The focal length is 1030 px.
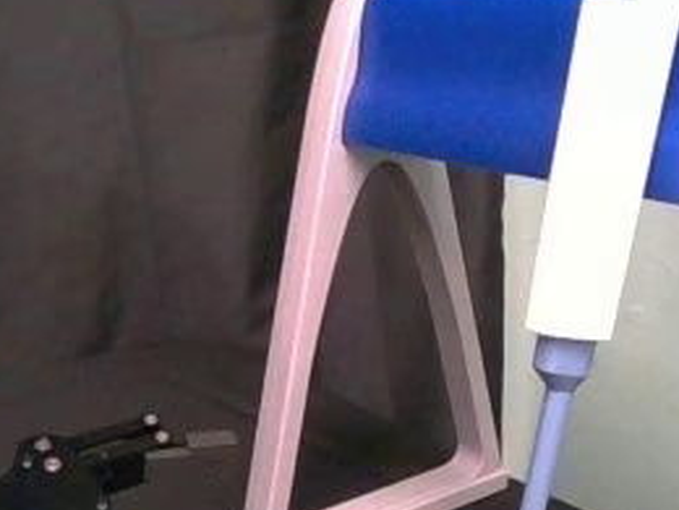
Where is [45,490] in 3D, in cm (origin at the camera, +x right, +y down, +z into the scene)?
(-9.8, 7.8, 33.6)

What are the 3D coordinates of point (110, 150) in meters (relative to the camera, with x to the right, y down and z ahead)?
(-0.168, -0.075, 0.774)

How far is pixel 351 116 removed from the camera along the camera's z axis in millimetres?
465

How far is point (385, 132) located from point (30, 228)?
400mm

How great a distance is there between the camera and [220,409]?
0.70 metres

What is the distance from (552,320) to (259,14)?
0.53m

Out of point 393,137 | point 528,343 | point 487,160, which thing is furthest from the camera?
point 528,343

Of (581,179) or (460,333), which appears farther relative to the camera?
(460,333)

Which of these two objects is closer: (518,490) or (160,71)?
(518,490)

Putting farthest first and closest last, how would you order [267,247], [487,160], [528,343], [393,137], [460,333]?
[528,343] > [267,247] > [460,333] > [393,137] > [487,160]

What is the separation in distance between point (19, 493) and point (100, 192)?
1.531 feet

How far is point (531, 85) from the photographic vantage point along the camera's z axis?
14.82 inches

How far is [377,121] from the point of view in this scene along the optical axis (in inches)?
17.69

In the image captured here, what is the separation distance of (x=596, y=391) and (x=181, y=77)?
447 millimetres

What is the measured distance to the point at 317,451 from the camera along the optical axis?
25.03 inches

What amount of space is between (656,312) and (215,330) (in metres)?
0.36

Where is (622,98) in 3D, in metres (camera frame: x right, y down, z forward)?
(0.084, -0.046, 0.312)

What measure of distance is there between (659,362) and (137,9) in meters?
0.49

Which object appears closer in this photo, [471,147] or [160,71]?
[471,147]

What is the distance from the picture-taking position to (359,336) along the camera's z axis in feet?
3.04

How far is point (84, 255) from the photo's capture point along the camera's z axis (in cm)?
78.4

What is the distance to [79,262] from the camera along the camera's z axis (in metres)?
0.79

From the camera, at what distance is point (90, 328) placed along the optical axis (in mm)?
801
